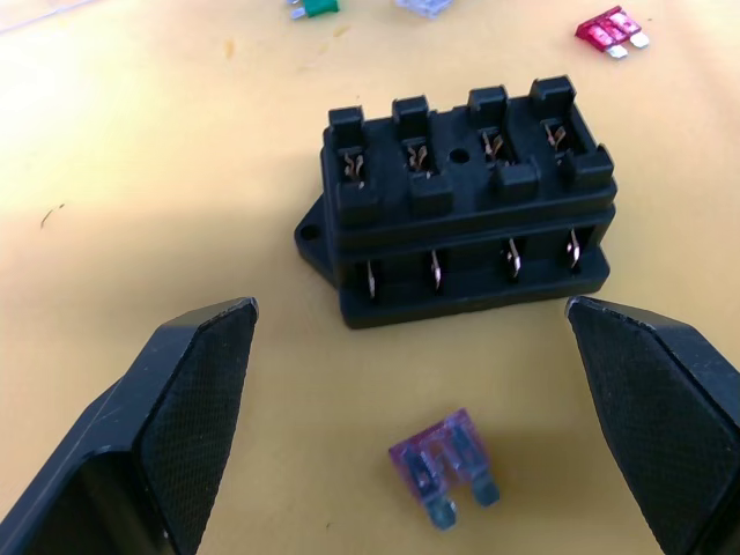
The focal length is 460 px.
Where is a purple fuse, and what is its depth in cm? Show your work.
Position in the image: (445, 472)
Edges: (411, 492), (484, 452)
Span in the image = √((484 − 411)² + (492 − 452)²) = 83 px
True span ≈ 1.7 cm
Distance = focal length × true span ÷ span in the image = 460 × 1.7 ÷ 83 = 9.4 cm
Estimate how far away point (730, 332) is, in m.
0.104
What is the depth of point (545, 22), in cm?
16.3
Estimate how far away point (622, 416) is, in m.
0.079
